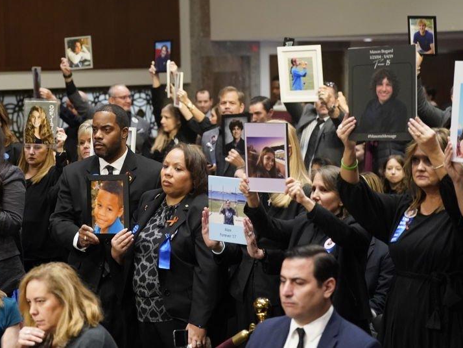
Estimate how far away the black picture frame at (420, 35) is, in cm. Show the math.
Opposite edges: (422, 15), (422, 55)
True size ≈ 29.6 cm
Size in the image = 55 - 15 = 40 px
Focal length ≈ 970 px
Distance from the camera = focal length · true size / size in the image = 970 · 29.6 / 40 = 717.8 cm
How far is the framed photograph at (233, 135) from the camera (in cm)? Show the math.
Opposite edges: (241, 113), (242, 157)
True size ≈ 35.3 cm
Size in the image = √((242 - 241)² + (157 - 113)²) = 44 px
Distance from the camera = focal length · true size / size in the image = 970 · 35.3 / 44 = 778.2 cm
